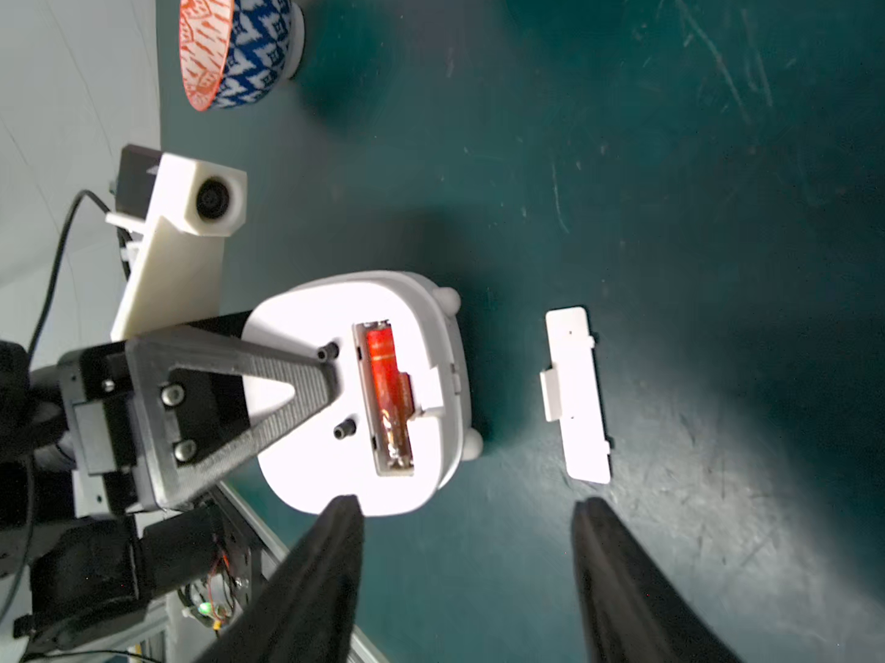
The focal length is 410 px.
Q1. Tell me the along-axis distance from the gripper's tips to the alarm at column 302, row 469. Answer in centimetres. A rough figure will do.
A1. about 6 centimeters

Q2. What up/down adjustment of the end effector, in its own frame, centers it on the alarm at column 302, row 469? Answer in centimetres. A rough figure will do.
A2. 5 centimeters down

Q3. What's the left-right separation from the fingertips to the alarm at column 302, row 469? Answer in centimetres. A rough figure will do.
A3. 6 centimeters left

